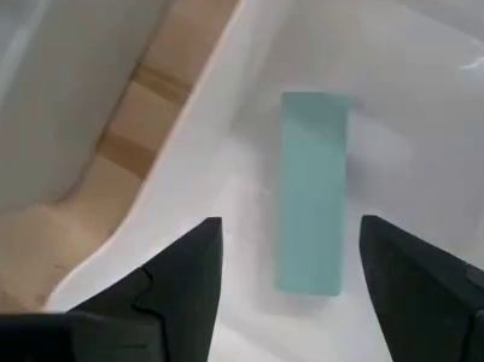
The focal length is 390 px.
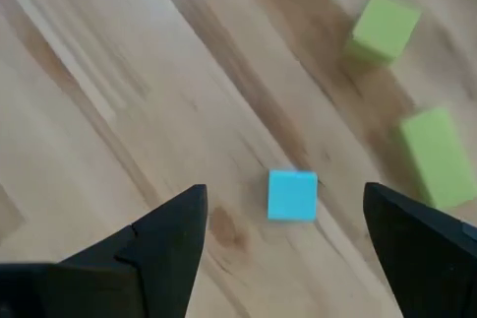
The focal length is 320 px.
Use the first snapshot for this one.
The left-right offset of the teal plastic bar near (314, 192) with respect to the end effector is 15 mm right.
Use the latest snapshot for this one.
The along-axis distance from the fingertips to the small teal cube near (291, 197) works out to 84 mm.
